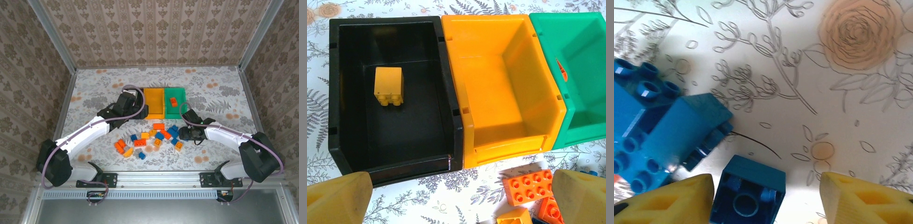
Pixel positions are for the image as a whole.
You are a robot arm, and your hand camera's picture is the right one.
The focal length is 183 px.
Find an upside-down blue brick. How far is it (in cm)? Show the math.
Position in the image: (750, 193)
Opposite edges: (717, 187), (780, 206)
Size in the image = √((780 - 717)² + (206 - 187)²) = 66 px
Real size ≈ 3.3 cm
Depth = focal length × real size / size in the image = 183 × 3.3 / 66 = 9.2 cm
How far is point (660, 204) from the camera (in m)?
0.071
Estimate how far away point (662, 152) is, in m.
0.080
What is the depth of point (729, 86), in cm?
10.4
